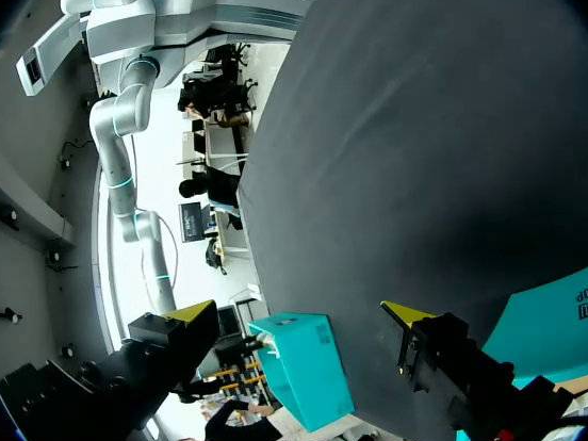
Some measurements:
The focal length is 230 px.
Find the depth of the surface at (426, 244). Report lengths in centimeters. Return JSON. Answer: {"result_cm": 24.9}
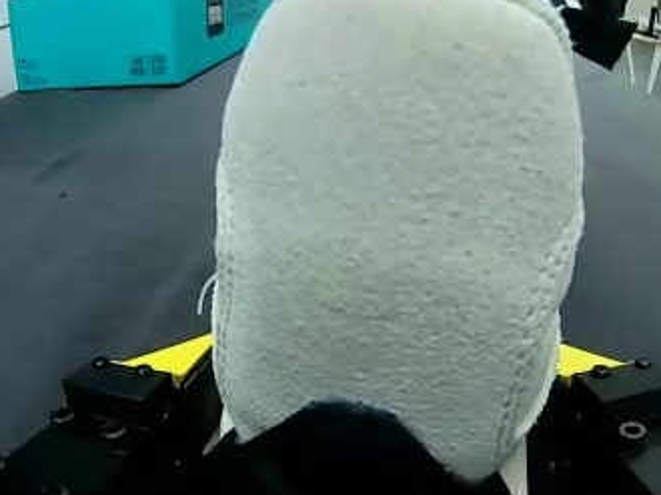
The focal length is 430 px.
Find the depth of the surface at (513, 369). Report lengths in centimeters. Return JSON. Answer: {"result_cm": 5.6}
